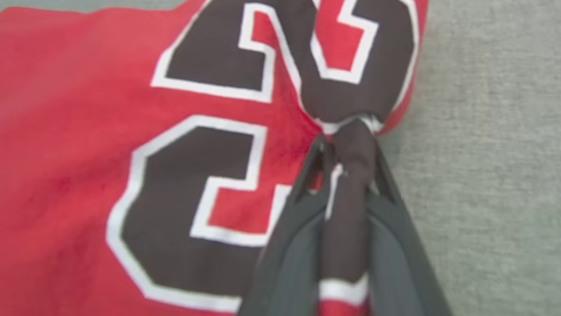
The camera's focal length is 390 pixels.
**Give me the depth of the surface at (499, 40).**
about 0.130 m

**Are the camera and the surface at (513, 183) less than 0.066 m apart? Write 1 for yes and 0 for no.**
0

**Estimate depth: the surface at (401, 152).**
about 0.119 m

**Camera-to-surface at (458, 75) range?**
about 0.127 m

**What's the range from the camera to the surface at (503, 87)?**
about 0.120 m

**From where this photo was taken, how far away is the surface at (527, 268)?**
about 0.095 m

